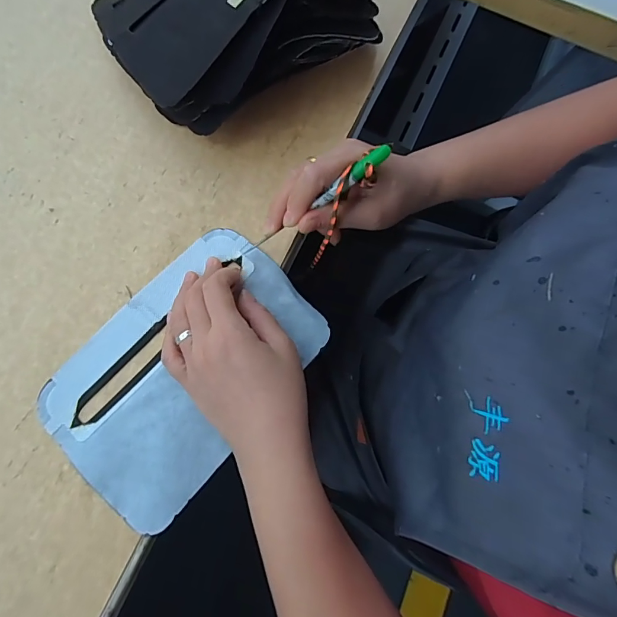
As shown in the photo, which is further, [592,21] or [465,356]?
[592,21]

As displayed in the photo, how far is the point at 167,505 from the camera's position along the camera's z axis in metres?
0.283

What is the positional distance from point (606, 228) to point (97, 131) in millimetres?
358

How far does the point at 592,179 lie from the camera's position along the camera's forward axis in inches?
9.45

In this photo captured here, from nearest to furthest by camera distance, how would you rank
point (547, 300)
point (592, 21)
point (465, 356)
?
point (547, 300)
point (465, 356)
point (592, 21)

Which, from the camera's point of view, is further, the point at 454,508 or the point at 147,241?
the point at 147,241

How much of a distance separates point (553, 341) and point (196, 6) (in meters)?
0.309

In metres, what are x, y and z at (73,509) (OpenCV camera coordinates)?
(-0.160, 0.132, 0.273)

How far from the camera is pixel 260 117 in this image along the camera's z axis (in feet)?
1.081

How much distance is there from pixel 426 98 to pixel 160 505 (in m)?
1.194

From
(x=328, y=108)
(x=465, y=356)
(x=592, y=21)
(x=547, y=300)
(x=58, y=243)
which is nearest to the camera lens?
(x=547, y=300)

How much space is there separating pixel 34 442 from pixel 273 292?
0.656 feet

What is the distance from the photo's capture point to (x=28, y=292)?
0.288 meters

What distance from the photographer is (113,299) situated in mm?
295

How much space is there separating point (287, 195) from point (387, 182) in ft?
0.222

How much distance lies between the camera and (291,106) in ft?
1.098

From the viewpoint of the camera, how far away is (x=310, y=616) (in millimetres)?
248

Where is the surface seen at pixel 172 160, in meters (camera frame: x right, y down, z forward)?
(-0.118, -0.127, 0.316)

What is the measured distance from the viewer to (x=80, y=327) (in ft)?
0.952

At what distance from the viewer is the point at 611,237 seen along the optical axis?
217mm

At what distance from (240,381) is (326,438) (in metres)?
0.262

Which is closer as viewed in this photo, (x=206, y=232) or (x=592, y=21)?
(x=206, y=232)

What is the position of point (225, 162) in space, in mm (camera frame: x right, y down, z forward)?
(-72, -124, 318)
